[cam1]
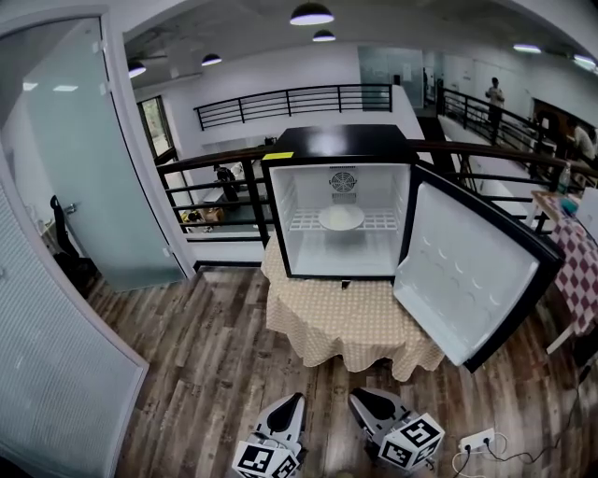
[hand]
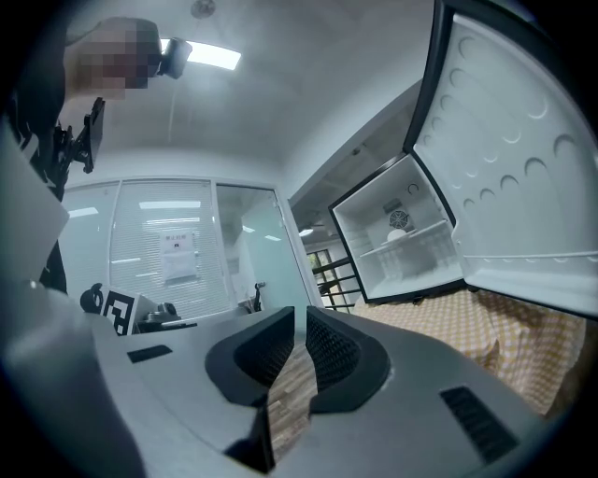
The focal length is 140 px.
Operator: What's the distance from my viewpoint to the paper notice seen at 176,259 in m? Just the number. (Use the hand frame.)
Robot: 1.03
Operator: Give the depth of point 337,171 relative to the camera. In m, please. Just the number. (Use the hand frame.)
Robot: 3.04
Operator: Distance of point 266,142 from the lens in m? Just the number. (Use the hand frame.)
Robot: 2.43
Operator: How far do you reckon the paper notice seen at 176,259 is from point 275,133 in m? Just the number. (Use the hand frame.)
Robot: 2.54
